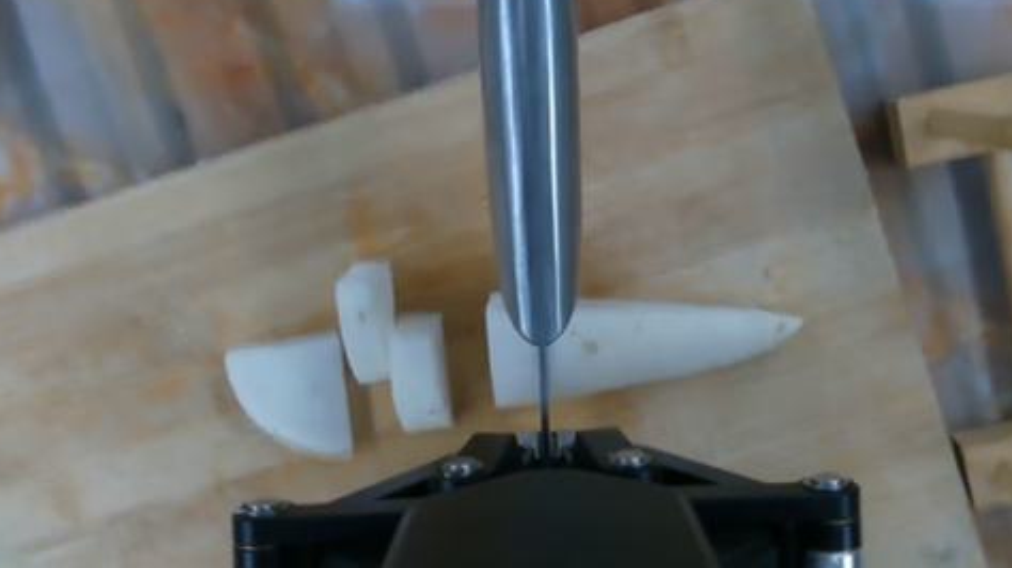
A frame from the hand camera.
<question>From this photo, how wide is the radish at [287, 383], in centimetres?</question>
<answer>3.2 cm</answer>
